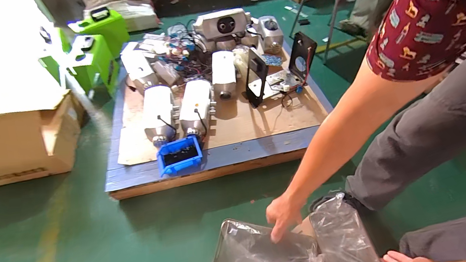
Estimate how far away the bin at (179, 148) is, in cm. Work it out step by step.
Endpoints: (157, 164), (201, 149)
Actual span ≈ 19.3 cm
Apparent span = √((201 − 157)² + (164 − 149)²) = 46 px
Focal length ≈ 210 px
Distance = focal length × actual span / apparent span = 210 × 19.3 / 46 = 88.1 cm
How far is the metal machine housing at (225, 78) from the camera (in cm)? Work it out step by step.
Endpoints: (224, 50), (225, 99)
Actual span ≈ 27.0 cm
Apparent span = √((225 − 224)² + (99 − 50)²) = 49 px
Distance = focal length × actual span / apparent span = 210 × 27.0 / 49 = 115.7 cm
